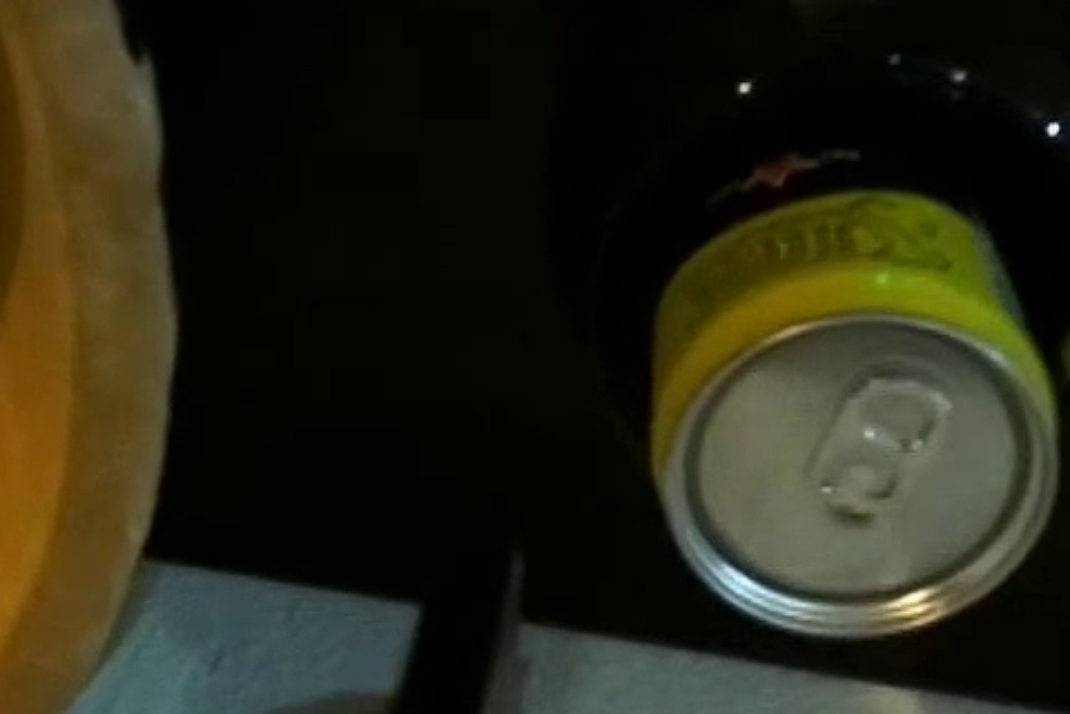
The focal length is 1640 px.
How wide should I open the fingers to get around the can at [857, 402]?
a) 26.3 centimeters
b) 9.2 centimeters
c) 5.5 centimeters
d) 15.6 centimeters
c

